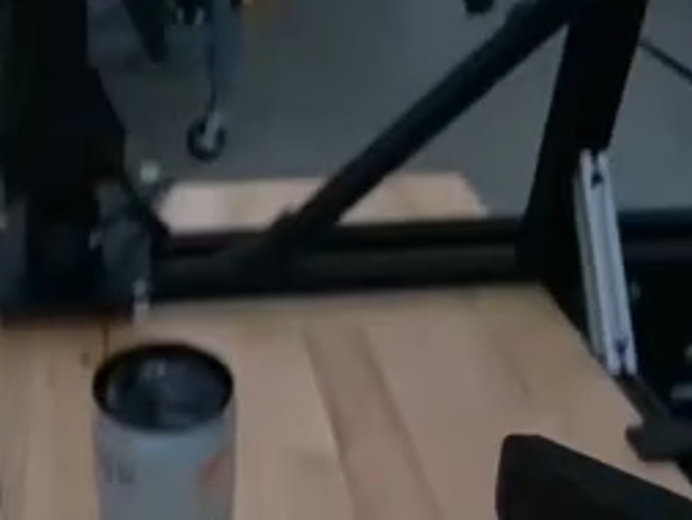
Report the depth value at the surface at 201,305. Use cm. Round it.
64 cm
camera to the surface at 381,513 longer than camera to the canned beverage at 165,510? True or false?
true
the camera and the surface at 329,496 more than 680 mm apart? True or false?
false
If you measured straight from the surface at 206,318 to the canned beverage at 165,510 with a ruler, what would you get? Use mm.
314 mm
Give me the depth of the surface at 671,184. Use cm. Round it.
280 cm
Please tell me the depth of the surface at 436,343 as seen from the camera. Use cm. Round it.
63 cm
